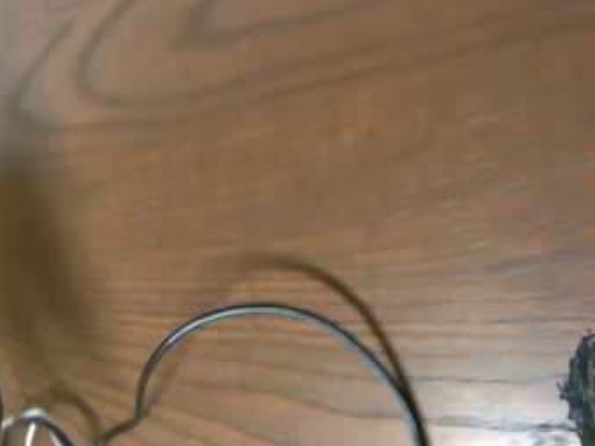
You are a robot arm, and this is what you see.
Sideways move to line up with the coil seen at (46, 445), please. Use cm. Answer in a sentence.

To be in line with the coil seen at (46, 445), the fingertips should slide 17 centimetres to the left.

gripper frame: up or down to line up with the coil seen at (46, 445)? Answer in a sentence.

In the gripper frame, the vertical direction toward the coil seen at (46, 445) is down.

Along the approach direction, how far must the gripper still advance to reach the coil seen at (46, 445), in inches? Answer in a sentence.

Measured along the approach axis, the fingertips are short of the coil seen at (46, 445) by 9 inches.

